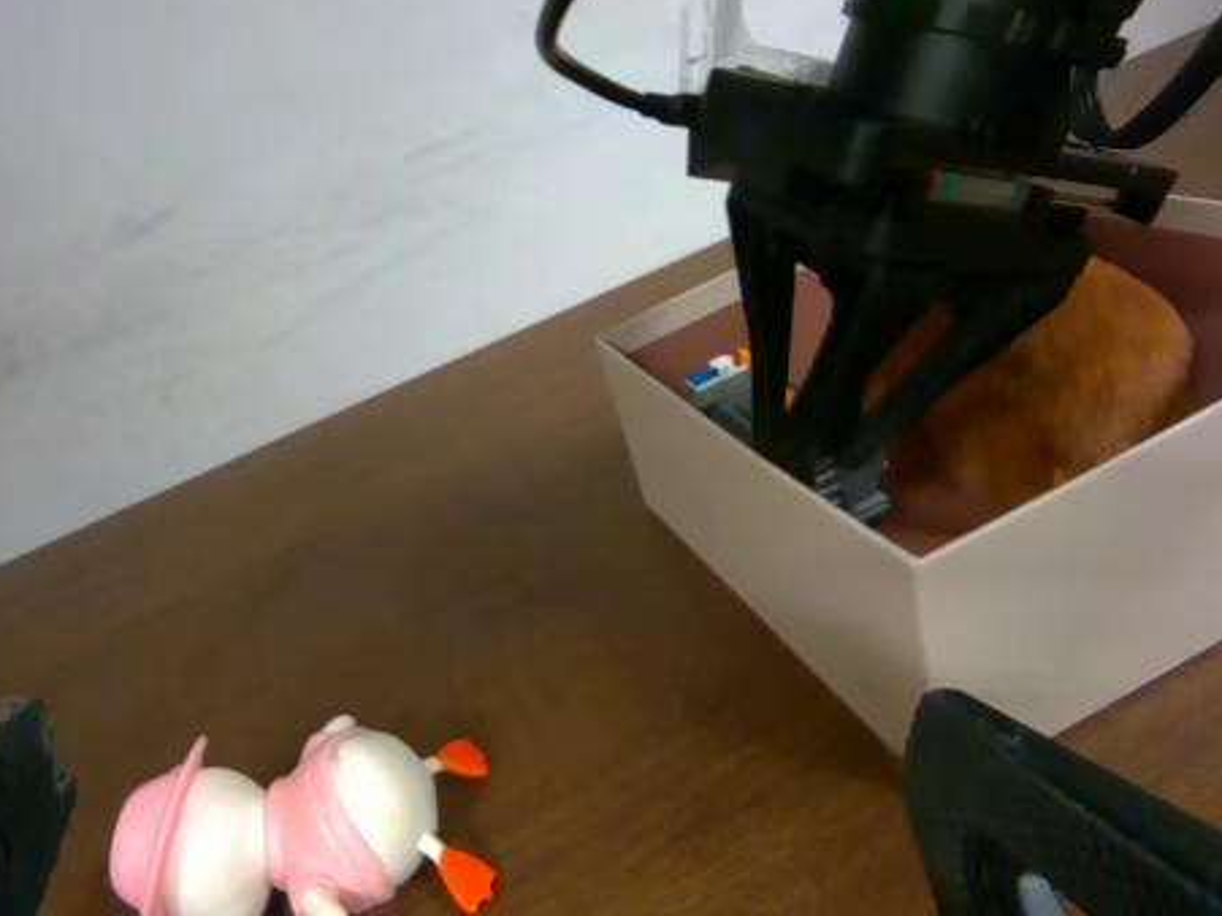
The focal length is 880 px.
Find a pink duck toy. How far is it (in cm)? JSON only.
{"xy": [323, 838], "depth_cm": 26.9}
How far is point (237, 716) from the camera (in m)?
0.389
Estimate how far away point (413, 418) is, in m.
0.588
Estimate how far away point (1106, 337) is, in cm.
29.0
